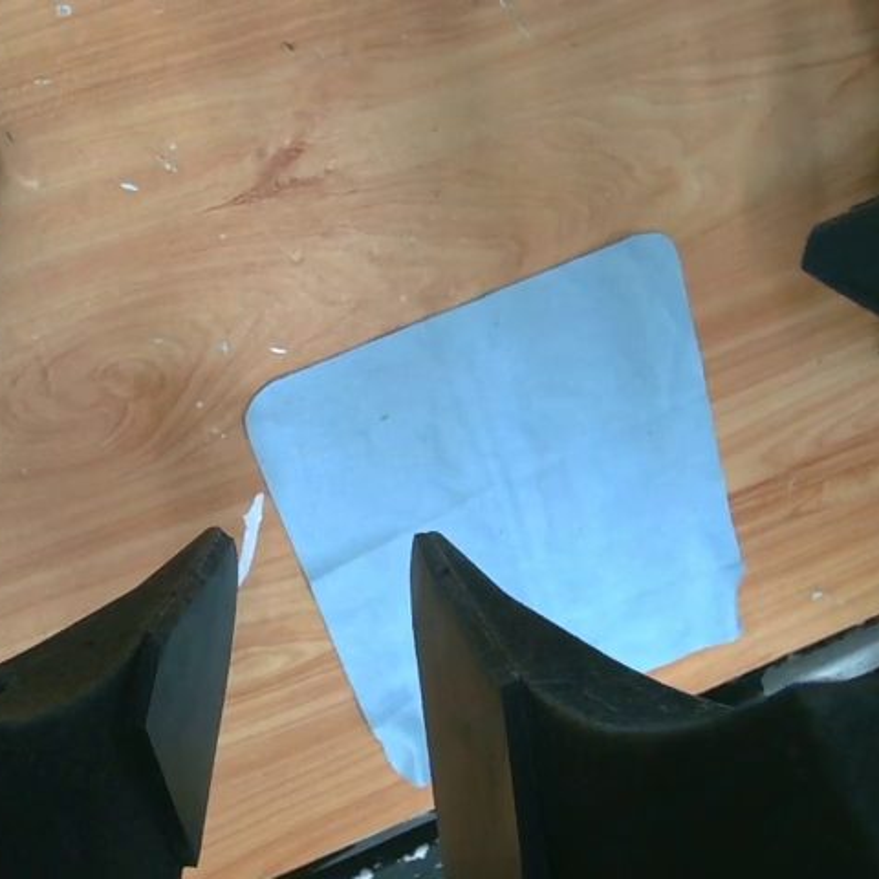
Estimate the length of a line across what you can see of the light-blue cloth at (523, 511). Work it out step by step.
Actual span ≈ 13.3 cm
Endpoints: (316, 596), (712, 434)
Span in the image = √((712 − 316)² + (596 − 434)²) = 428 px
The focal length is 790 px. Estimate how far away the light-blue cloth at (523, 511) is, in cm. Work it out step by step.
Distance from the camera = focal length × actual span / span in the image = 790 × 13.3 / 428 = 24.5 cm
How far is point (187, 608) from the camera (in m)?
0.102
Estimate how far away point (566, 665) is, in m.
0.083
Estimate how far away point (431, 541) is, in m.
0.139
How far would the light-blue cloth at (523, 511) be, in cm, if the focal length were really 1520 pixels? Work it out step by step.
Distance from the camera = focal length × actual span / span in the image = 1520 × 13.3 / 428 = 47.2 cm
